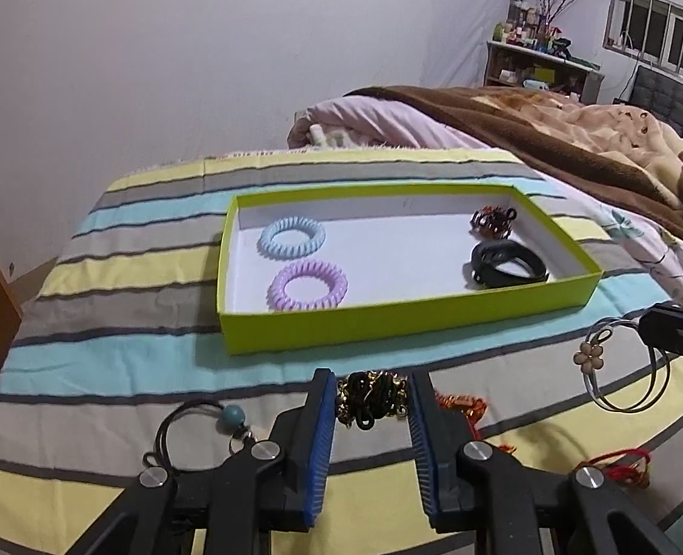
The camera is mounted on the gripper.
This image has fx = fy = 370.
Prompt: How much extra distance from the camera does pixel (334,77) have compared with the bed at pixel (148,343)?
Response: Approx. 1.226 m.

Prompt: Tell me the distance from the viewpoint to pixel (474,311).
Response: Approx. 0.230 m.

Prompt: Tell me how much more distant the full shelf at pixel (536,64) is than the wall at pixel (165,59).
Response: Approx. 1.008 m.

